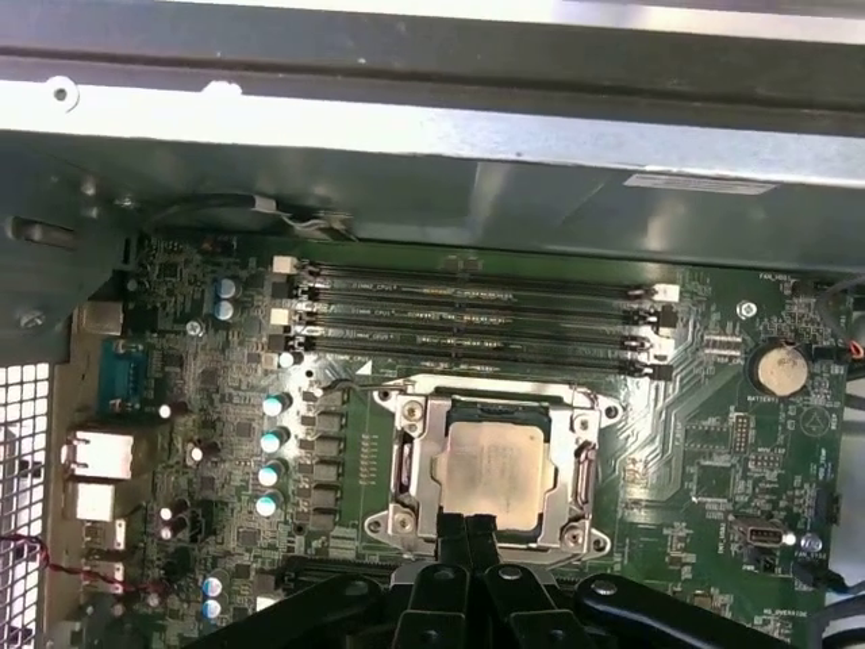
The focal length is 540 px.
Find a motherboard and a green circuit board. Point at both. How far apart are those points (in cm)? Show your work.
Motherboard: pixel (311, 398), depth ≈ 22.4 cm
Green circuit board: pixel (707, 449), depth ≈ 22.1 cm
Offset in the image plane ≈ 16.6 cm
Depth offset = 22.4 − 22.1 = 0.3 cm
Total distance = √(offset in the image plane² + depth offset²) = √(16.6² + 0.3²) = 16.6 cm
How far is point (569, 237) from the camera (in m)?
0.186
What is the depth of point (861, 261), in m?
0.188
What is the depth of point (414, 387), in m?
0.221
